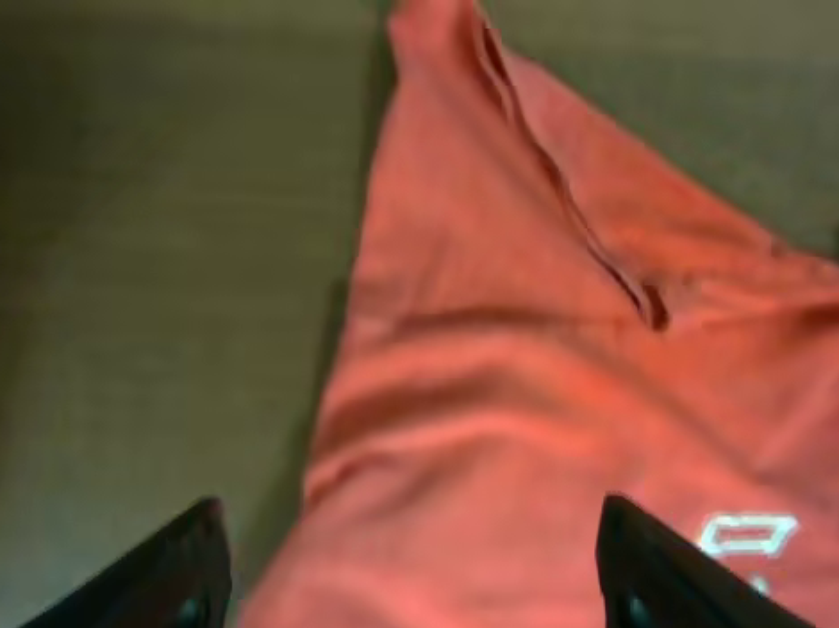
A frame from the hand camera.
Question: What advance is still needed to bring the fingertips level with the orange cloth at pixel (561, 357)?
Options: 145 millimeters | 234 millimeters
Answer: 145 millimeters

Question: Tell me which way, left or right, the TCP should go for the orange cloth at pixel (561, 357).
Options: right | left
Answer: right

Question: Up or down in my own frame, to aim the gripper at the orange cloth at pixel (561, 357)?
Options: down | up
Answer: down

